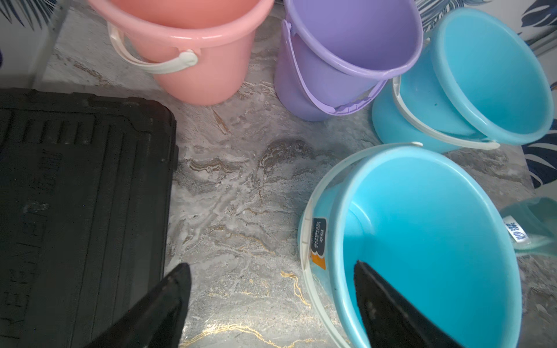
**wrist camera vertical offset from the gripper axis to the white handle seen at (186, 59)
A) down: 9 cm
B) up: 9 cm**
B) up: 9 cm

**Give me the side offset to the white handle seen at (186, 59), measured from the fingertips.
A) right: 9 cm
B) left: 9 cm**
B) left: 9 cm

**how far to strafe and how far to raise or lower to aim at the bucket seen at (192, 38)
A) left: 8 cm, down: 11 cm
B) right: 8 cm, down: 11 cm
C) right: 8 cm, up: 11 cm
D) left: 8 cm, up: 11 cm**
D) left: 8 cm, up: 11 cm

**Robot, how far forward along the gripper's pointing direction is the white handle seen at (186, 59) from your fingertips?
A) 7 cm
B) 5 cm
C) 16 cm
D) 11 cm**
C) 16 cm

